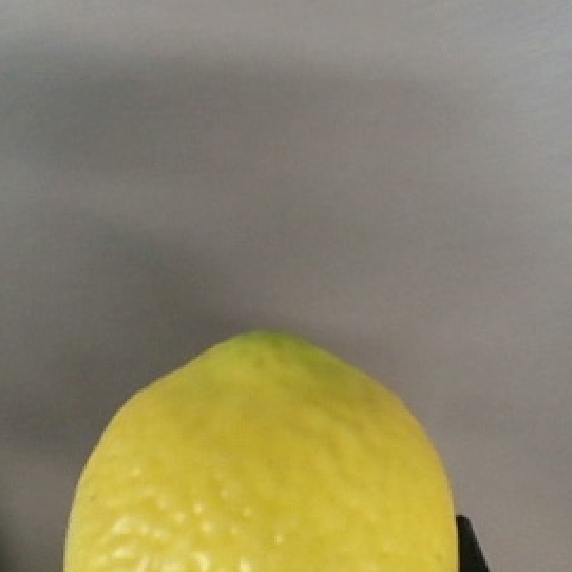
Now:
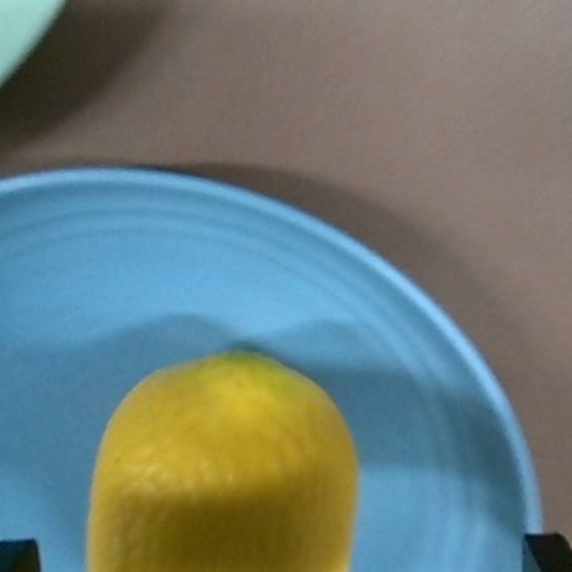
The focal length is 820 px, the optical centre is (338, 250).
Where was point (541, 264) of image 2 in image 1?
out of view
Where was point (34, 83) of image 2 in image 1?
out of view
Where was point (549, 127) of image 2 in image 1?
out of view
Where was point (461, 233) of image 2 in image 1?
out of view
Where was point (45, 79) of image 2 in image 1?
out of view
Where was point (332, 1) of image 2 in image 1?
out of view
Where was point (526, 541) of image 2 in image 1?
on the gripper
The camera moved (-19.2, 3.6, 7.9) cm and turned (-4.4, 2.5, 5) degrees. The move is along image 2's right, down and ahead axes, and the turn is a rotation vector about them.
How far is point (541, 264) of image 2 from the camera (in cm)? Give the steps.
Match in image 1: out of view, so can't triangulate
Estimated depth ≈ 20.2 cm
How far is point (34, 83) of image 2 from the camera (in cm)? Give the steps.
Match in image 1: out of view, so can't triangulate
Estimated depth ≈ 19.2 cm
